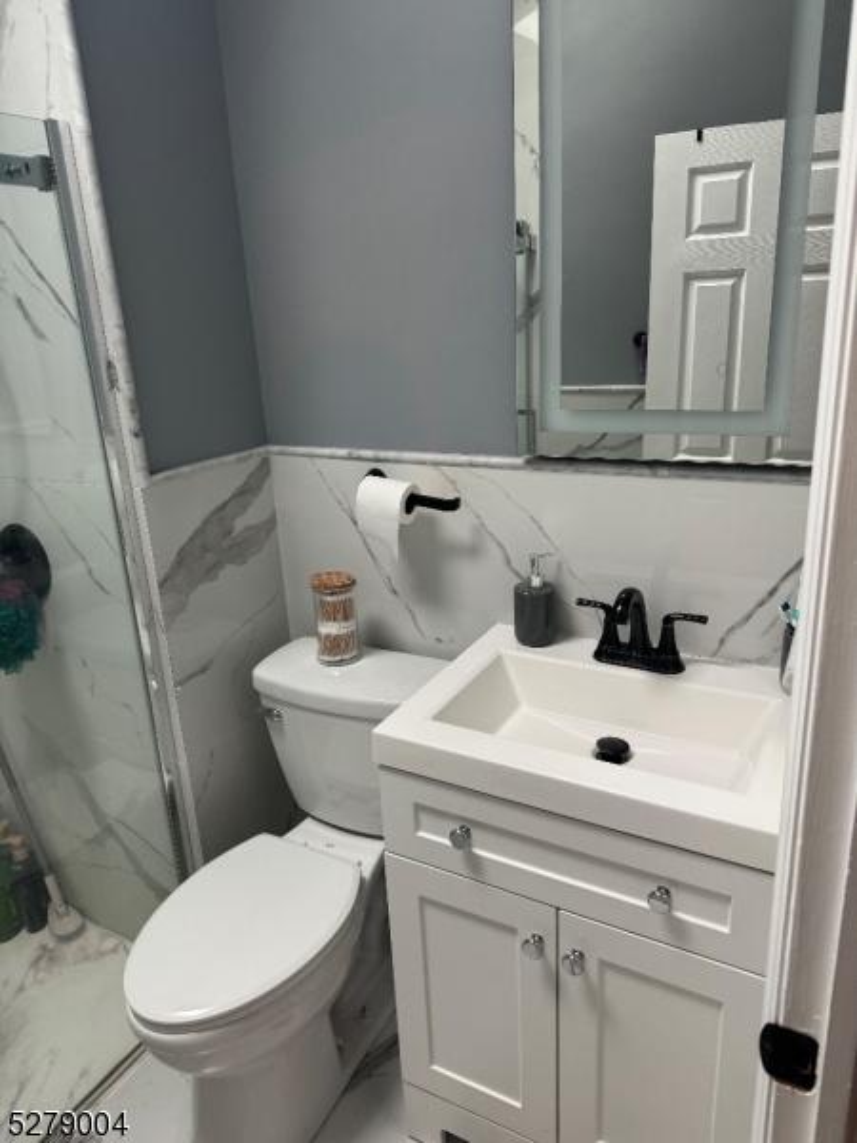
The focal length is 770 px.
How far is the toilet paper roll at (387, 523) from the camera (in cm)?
155.5
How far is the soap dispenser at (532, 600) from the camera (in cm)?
146.9
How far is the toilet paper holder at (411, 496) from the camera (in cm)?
154.7
